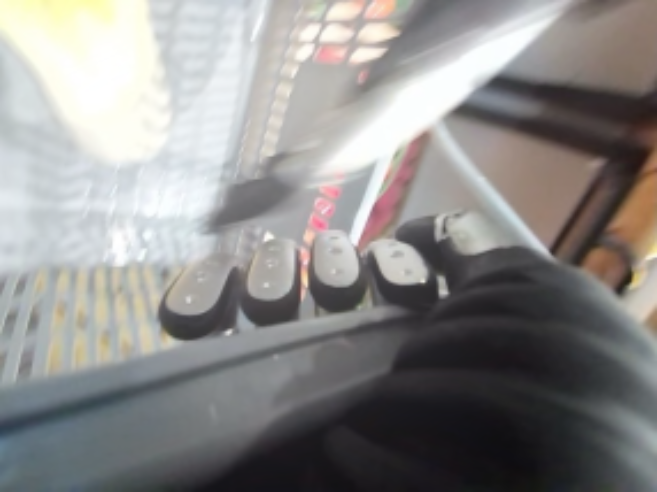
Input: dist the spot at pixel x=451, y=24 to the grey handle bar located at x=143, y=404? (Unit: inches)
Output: ~5.8 in
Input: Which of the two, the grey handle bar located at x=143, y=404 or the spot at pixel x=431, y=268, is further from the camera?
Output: The spot at pixel x=431, y=268
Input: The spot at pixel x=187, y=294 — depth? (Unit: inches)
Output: ~3.4 in
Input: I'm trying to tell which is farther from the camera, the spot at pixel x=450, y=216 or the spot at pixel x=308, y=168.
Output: The spot at pixel x=308, y=168
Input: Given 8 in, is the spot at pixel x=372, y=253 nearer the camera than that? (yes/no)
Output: Yes
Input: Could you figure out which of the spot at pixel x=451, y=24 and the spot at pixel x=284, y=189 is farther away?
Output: The spot at pixel x=284, y=189
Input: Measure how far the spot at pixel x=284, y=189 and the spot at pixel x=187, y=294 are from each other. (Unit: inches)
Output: ~3.8 in
